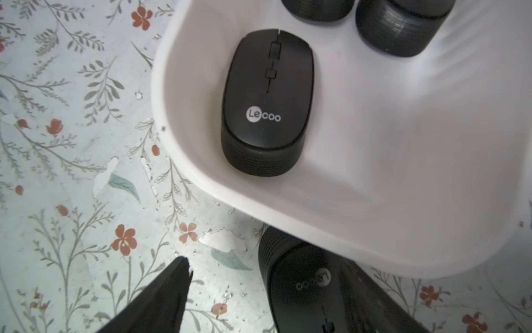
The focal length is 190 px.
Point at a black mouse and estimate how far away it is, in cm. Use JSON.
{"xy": [266, 103], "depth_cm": 11.3}
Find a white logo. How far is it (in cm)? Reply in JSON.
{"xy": [253, 113], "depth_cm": 11.2}
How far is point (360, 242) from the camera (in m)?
0.075
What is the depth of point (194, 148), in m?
0.083
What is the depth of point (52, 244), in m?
0.135
